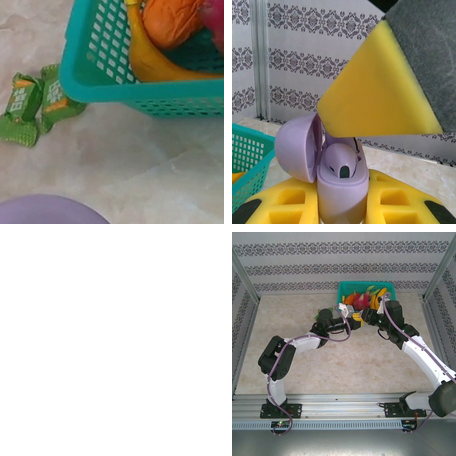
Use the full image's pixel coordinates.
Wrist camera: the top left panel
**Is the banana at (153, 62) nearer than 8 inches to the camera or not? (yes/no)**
No

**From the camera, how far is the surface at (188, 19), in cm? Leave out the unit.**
41.4

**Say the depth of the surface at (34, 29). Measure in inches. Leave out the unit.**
22.4

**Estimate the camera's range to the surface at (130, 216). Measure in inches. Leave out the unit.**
15.6

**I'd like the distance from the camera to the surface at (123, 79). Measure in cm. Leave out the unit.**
41.4

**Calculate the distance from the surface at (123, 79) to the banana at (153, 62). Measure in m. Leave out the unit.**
0.032

